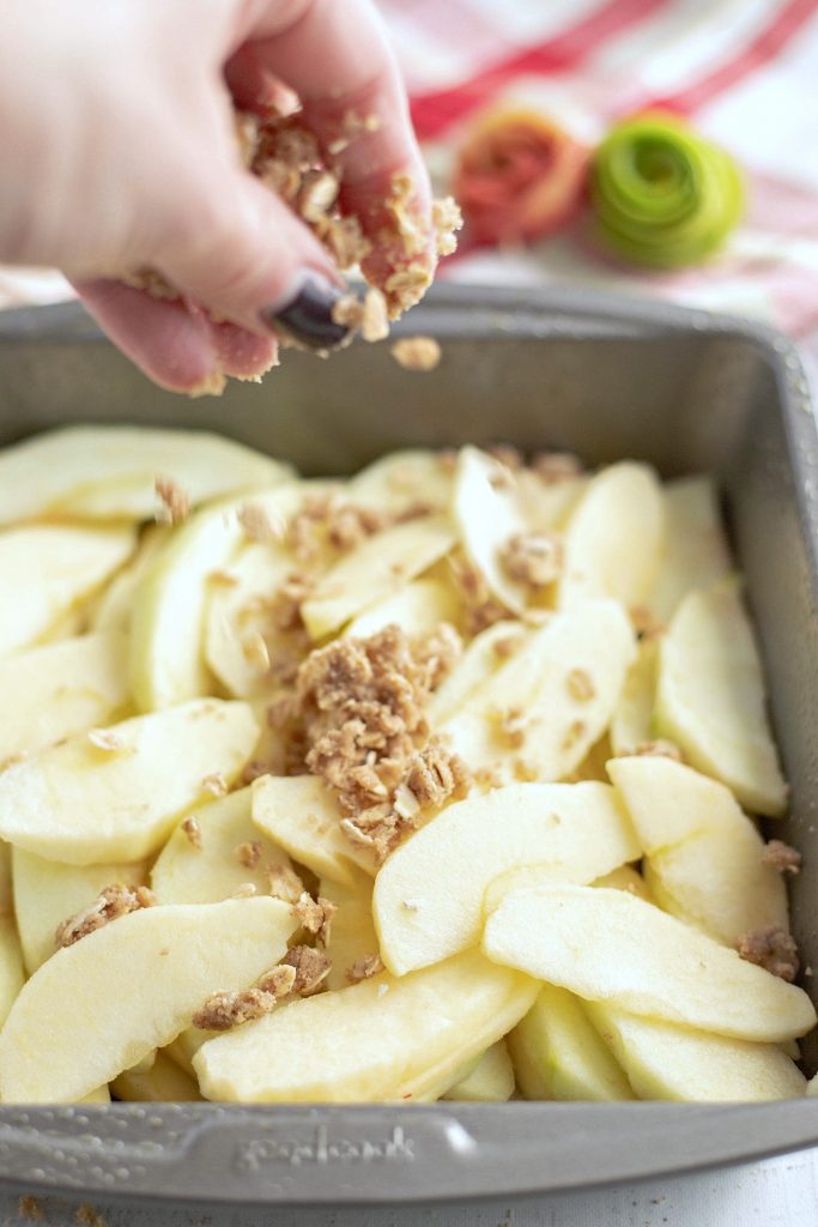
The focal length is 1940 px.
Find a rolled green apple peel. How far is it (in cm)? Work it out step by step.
Position in the image: (664, 193)
Edges: (606, 138), (720, 246)
Size in pixels = √((720 - 606)² + (246 - 138)²) = 157 px
Physical size ≈ 4.7 cm
Distance = focal length × physical size / size in pixels = 1940 × 4.7 / 157 = 58.1 cm
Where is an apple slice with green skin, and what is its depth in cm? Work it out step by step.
Position in the image: (368, 1038)
Edges: (199, 1080), (534, 993)
Size in pixels = √((534 - 199)² + (1080 - 993)²) = 346 px
Physical size ≈ 6.3 cm
Distance = focal length × physical size / size in pixels = 1940 × 6.3 / 346 = 35.3 cm
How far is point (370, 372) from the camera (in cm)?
48.3
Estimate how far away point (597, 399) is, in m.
0.49
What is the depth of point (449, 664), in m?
0.42
